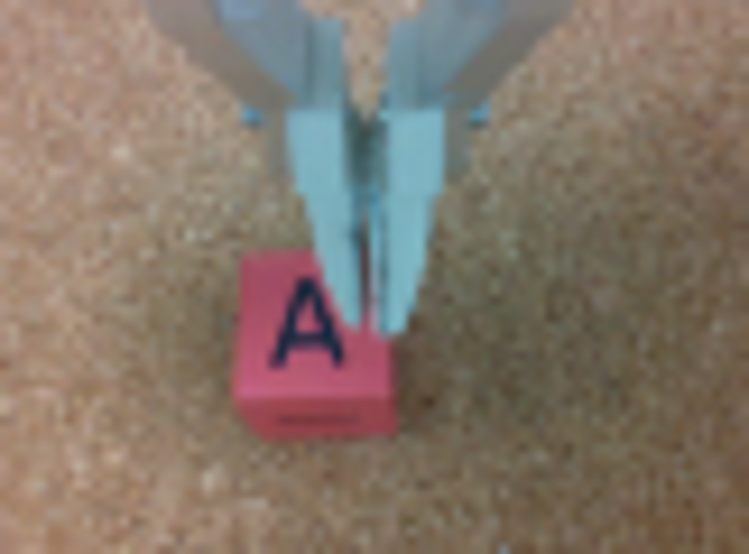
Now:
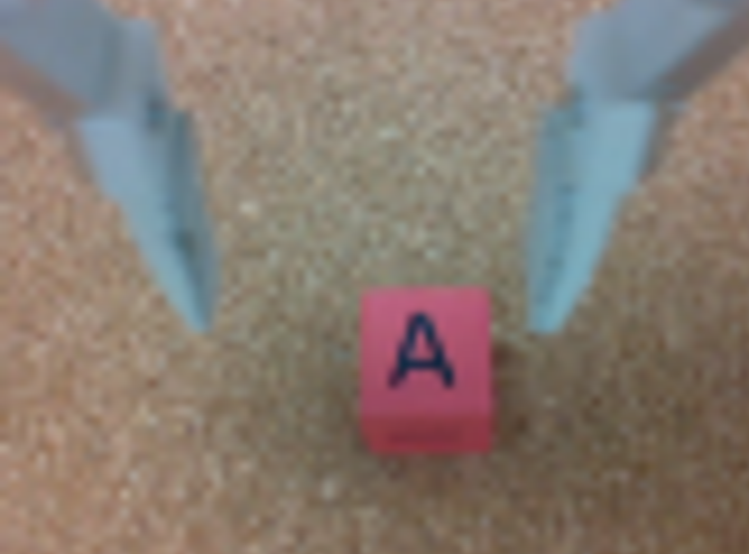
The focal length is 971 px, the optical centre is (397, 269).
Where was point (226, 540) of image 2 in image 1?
[91, 541]
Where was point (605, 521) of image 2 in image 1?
[524, 510]
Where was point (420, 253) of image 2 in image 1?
hidden
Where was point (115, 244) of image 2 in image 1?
out of view
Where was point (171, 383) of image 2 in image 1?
[29, 359]
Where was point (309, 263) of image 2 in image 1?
[193, 218]
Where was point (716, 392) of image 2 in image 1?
[650, 361]
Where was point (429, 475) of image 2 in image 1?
[327, 461]
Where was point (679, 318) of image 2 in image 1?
[610, 277]
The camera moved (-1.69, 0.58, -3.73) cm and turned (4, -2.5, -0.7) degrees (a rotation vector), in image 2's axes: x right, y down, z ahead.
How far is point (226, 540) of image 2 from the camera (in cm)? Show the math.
Same point in image 1: (91, 541)
Lens distortion: small
Without the rotation = (91, 541) rotated by (-4, 2.5, 0.7) degrees = (127, 608)
Shift in x = 127 − 226 = -99 px
Pixels from centre = 127 − 397 = -270 px
Depth = (focal length × move right − pixels from centre × move ahead) ÷ shift = (971 × (-1.69) − (-270) × (-3.73)) ÷ (-99) = (-1640.99 − 1007.1) ÷ (-99) = -2648.09 ÷ (-99) = 26.7 cm
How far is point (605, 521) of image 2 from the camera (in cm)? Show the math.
Same point in image 1: (524, 510)
Lens distortion: small
Without the rotation = (524, 510) rotated by (-4, 2.5, 0.7) degrees = (567, 587)
Shift in y = 587 − 521 = 66 px
Pixels from centre = 587 − 269 = 318 px
Depth = (focal length × move down − pixels from centre × move ahead) ÷ shift = (971 × 0.58 − 318 × (-3.73)) ÷ 66 = (563.18 − (-1186.14)) ÷ 66 = 1749.32 ÷ 66 = 26.5 cm
